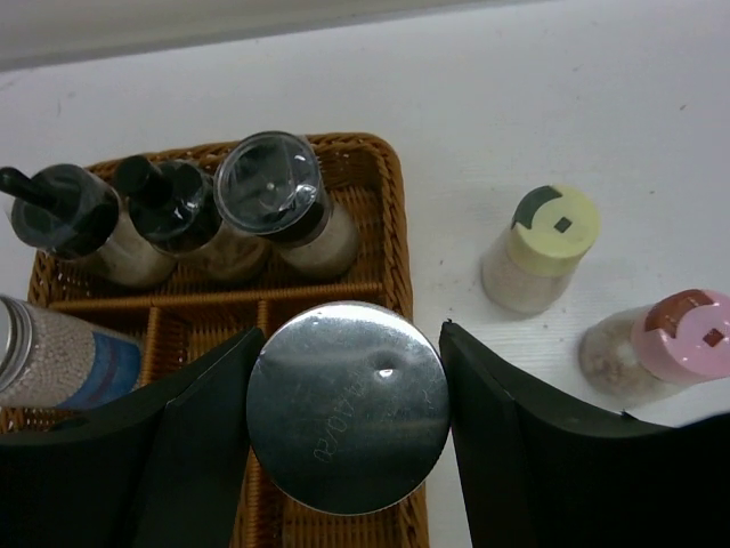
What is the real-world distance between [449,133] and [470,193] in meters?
0.064

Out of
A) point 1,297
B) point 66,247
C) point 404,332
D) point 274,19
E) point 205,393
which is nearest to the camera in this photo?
point 205,393

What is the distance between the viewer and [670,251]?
348 mm

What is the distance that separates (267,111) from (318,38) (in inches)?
3.93

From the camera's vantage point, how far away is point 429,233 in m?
0.379

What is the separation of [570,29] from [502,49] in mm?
68

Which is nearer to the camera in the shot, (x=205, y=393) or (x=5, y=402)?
(x=205, y=393)

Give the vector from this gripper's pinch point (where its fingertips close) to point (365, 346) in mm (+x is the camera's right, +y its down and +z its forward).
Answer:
(5, -1, -26)

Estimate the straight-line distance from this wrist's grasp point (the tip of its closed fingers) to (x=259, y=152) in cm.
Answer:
14.9

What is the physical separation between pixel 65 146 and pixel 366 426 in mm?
499

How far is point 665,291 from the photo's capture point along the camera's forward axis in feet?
1.112

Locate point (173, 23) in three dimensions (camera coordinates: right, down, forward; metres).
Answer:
(-0.216, -0.285, 0.496)

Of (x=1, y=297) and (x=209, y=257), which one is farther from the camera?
(x=209, y=257)

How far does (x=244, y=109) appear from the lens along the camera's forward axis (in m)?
0.446

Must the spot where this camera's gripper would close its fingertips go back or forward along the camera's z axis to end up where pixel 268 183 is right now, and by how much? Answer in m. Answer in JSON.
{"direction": "forward", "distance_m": 0.099}

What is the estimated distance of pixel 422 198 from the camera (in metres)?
0.390

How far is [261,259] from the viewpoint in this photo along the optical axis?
1.204 ft

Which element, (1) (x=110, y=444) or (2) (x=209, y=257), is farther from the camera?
(2) (x=209, y=257)

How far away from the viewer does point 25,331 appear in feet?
0.763

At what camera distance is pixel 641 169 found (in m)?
0.372

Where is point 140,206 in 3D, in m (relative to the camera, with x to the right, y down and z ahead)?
(-0.140, -0.044, 0.276)

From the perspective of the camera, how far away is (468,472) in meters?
0.116

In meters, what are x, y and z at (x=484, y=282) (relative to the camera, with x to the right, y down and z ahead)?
(0.092, 0.004, 0.353)

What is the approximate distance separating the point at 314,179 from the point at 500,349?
0.194 m

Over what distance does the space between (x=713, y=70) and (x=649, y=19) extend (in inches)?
2.99

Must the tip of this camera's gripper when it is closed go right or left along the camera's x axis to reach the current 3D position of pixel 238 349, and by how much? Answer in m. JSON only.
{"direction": "left", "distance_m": 0.030}

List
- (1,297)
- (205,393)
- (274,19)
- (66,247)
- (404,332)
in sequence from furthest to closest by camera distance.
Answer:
1. (274,19)
2. (66,247)
3. (1,297)
4. (404,332)
5. (205,393)
